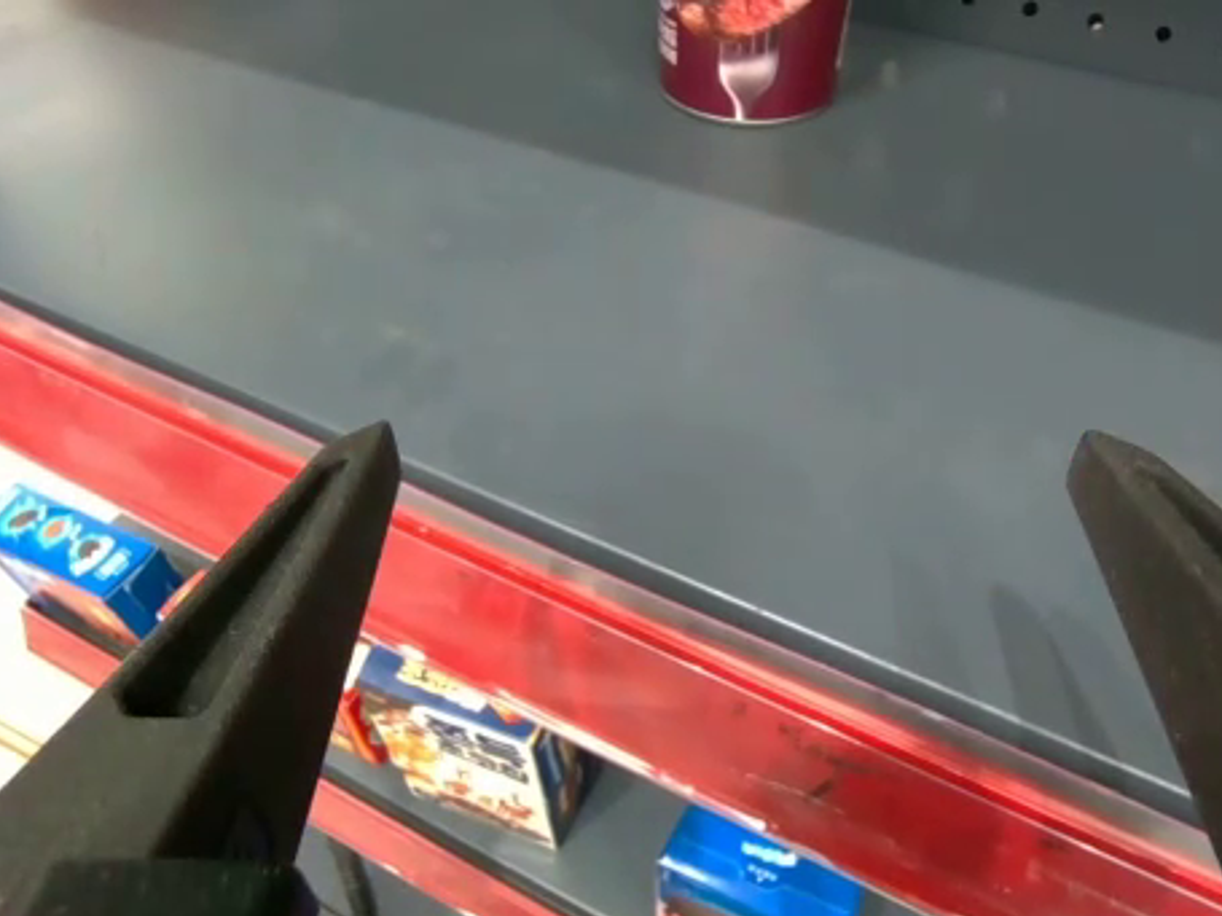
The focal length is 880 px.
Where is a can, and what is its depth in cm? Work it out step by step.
Position in the image: (750, 52)
Edges: (662, 63), (839, 63)
Size in the image = 839 - 662 = 177 px
Physical size: about 6.2 cm
Distance = focal length * physical size / size in the image = 880 * 6.2 / 177 = 30.8 cm
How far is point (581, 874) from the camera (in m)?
0.505
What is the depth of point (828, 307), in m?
0.236
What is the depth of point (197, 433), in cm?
20.7
